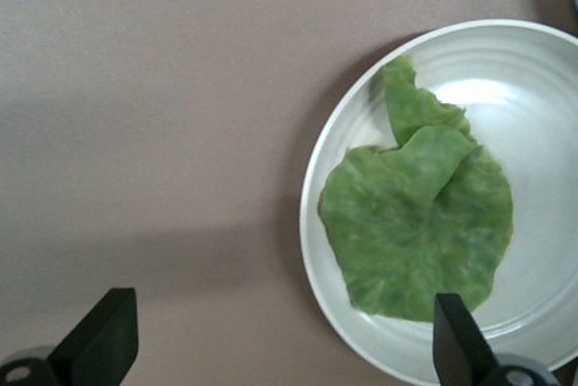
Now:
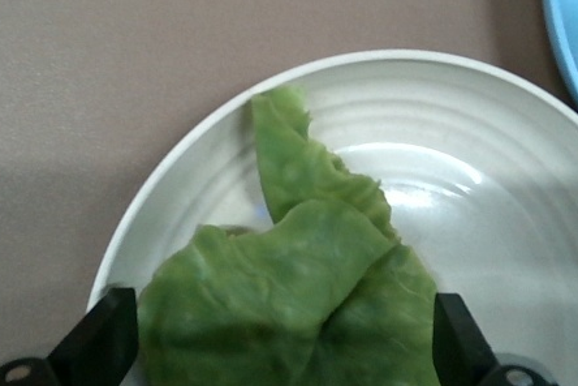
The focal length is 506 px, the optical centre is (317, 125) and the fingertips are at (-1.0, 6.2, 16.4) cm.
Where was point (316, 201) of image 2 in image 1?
[428, 126]
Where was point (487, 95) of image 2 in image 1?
[531, 41]
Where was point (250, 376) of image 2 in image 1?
[392, 233]
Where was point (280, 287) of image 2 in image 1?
[408, 180]
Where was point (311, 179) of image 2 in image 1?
[422, 112]
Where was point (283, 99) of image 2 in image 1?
[400, 65]
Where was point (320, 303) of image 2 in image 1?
[433, 187]
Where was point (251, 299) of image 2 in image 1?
[389, 189]
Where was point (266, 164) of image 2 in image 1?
[393, 107]
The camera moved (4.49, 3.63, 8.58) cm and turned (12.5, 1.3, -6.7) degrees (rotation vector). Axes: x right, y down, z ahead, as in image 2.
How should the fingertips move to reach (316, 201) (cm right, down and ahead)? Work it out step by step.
Same point in image 1: (428, 126)
Lens distortion: small
Corrected for the turn = (428, 126) rotated by (-12.5, -1.3, 6.7) degrees = (411, 250)
Parallax in x = 411 - 316 = 95 px
Pixels from centre = 411 - 317 = 94 px
Depth = (focal length * move right - pixels from centre * move ahead) / parallax = (506 * 4.49 - 94 * 8.58) / 95 = (2271.94 - 806.52) / 95 = 1465.42 / 95 = 15.4 cm
Right of the camera = (x - centre x) * depth / focal length = (316 - 317) * 15.4 / 506 = 0.0 cm
Down from the camera = (y - centre y) * depth / focal length = (201 - 125) * 15.4 / 506 = 2.3 cm
From the fingertips = (right, down, depth) - fingertips = (0.0, 2.3, 15.4) - (-1.0, 6.2, 16.4) = (1.0, -3.9, -1.0) cm
Between the fingers? no
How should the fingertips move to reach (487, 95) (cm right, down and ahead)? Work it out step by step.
Same point in image 1: (531, 41)
Lens distortion: small
Corrected for the turn = (531, 41) rotated by (-12.5, -1.3, 6.7) degrees = (518, 177)
Parallax in y = 177 - 95 = 82 px
Pixels from centre = 177 - 125 = 52 px
Depth = (focal length * move down - pixels from centre * move ahead) / parallax = (506 * 3.63 - 52 * 8.58) / 82 = (1836.78 - 446.16) / 82 = 1390.62 / 82 = 17.0 cm
Right of the camera = (x - centre x) * depth / focal length = (487 - 317) * 17.0 / 506 = 5.7 cm
Down from the camera = (y - centre y) * depth / focal length = (95 - 125) * 17.0 / 506 = -1.0 cm
From the fingertips = (right, down, depth) - fingertips = (5.7, -1.0, 17.0) - (-1.0, 6.2, 16.4) = (6.7, -7.2, 0.6) cm
Between the fingers? no
